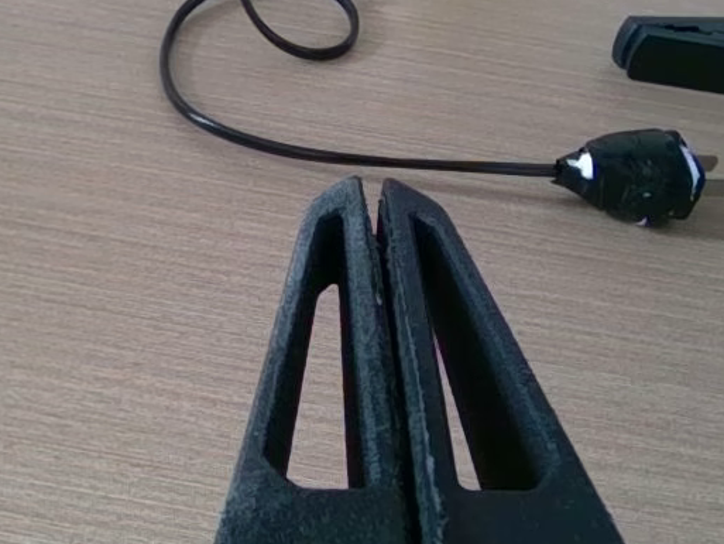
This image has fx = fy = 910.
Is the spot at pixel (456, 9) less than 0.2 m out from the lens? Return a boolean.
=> False
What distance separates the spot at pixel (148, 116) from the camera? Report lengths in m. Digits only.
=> 0.32
